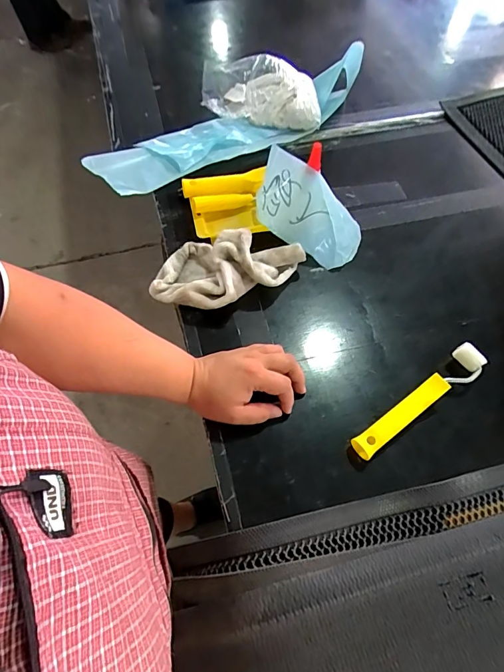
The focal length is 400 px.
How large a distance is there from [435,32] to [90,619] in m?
1.201

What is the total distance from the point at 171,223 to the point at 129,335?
0.937 feet

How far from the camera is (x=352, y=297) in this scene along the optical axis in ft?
1.849

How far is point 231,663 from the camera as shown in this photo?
1.143 ft

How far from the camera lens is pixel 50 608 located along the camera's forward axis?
0.594 ft

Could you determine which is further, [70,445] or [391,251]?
[391,251]

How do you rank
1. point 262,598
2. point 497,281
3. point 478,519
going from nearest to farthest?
point 262,598 → point 478,519 → point 497,281

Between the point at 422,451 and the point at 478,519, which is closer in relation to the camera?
the point at 478,519

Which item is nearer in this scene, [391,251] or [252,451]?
[252,451]

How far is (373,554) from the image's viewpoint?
0.388 m

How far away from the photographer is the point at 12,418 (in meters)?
0.220

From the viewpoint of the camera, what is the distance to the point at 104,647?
0.203 m

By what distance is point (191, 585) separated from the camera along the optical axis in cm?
41.1

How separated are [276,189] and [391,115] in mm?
397

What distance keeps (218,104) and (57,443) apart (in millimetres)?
703

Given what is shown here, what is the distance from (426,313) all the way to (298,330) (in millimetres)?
183

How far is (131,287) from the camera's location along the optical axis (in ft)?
5.598

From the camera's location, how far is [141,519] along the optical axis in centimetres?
34.5

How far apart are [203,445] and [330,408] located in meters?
0.861

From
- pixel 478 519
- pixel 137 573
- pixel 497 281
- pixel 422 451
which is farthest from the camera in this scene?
pixel 497 281

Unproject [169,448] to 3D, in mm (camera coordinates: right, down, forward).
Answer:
(-270, 371, 1302)

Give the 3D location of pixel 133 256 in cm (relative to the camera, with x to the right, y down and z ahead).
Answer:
(-51.6, -34.8, 173.1)

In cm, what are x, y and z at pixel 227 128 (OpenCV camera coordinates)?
(-4.4, -37.4, 71.3)
